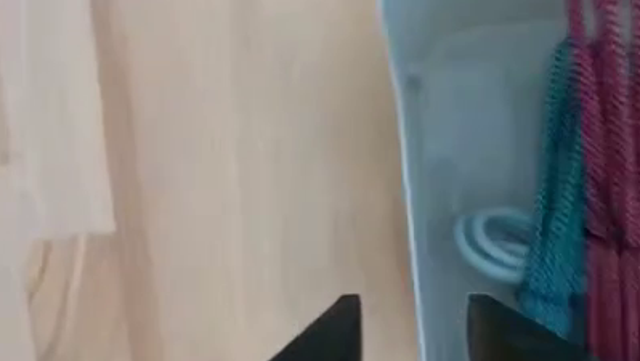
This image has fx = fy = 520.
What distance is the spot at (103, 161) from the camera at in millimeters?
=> about 230 mm
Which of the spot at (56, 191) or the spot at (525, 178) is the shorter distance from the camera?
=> the spot at (525, 178)
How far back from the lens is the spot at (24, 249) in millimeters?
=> about 236 mm
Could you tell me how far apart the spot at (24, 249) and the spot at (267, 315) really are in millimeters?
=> about 112 mm
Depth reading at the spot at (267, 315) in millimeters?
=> about 212 mm
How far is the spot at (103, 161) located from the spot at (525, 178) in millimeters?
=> about 173 mm
